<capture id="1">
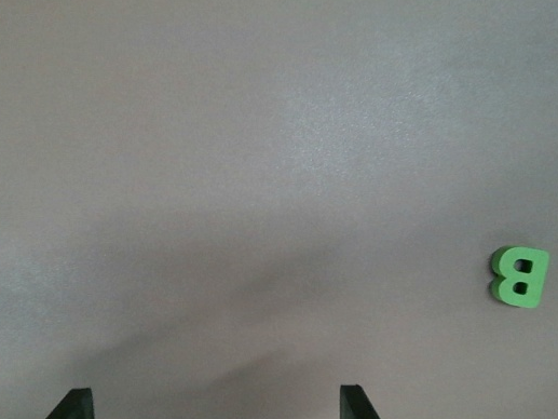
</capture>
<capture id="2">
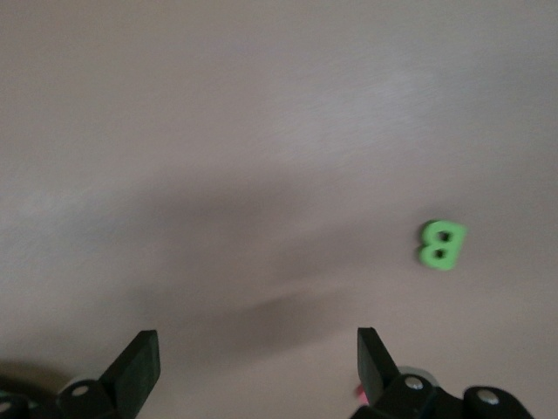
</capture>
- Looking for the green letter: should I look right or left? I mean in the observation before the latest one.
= right
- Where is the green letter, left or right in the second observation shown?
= right
